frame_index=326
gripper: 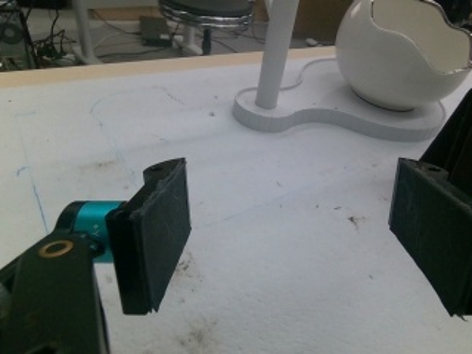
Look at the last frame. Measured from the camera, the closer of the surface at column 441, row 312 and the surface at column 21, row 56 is the surface at column 441, row 312.
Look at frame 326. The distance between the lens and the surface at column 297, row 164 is 25.7 cm.
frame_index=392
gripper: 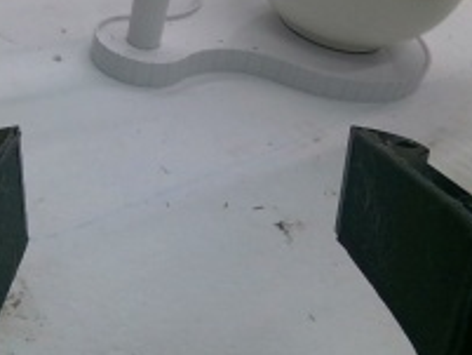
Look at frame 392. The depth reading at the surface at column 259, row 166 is 25.9 cm.
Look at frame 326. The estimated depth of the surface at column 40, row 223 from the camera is 18.9 cm.
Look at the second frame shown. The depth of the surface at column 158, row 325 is 17.6 cm.
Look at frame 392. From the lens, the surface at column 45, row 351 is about 15.6 cm away.
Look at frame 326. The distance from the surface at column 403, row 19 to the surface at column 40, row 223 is 37.3 cm.
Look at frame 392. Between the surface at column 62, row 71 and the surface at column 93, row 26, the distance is 5.9 cm.
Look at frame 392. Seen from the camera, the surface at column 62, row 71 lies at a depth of 27.0 cm.
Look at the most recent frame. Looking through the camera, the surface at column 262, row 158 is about 26.4 cm away.
